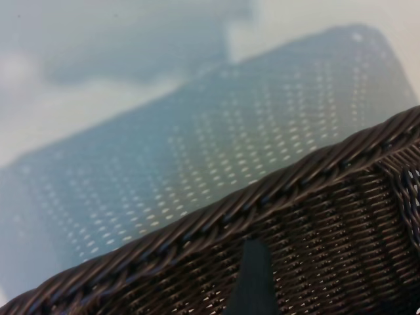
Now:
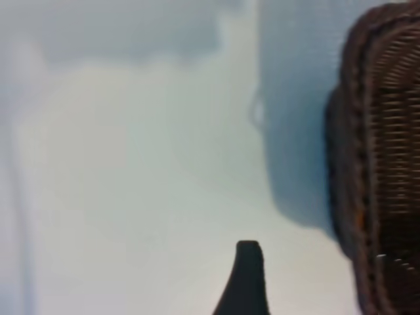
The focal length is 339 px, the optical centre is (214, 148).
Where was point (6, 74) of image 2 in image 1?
out of view
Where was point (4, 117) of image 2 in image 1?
out of view
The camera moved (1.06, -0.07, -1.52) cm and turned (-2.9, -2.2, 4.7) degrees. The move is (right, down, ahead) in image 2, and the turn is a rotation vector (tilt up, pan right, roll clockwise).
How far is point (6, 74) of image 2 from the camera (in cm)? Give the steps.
In image 1: out of view, so can't triangulate
Depth ≈ 26.5 cm
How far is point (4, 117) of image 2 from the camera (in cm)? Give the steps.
In image 1: out of view, so can't triangulate
Depth ≈ 26.9 cm
